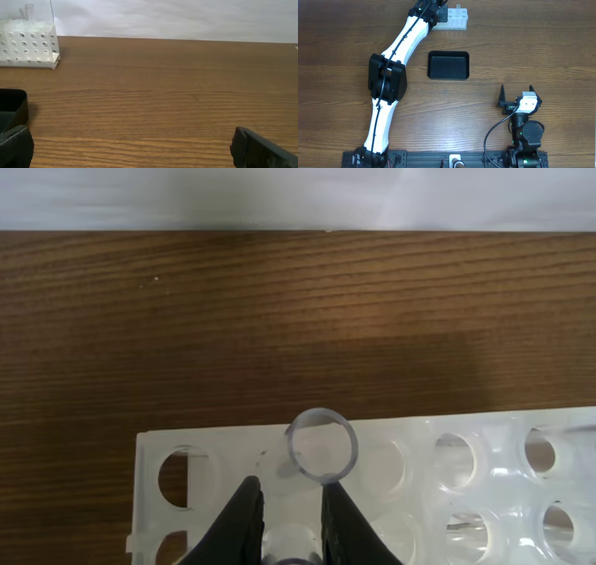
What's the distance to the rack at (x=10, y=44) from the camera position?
40.4 cm

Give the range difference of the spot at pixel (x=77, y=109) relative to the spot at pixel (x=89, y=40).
-23.7 cm

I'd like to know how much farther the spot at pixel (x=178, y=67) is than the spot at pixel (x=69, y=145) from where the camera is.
21.0 cm

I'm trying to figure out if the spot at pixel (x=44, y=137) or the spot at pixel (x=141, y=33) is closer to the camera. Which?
the spot at pixel (x=44, y=137)

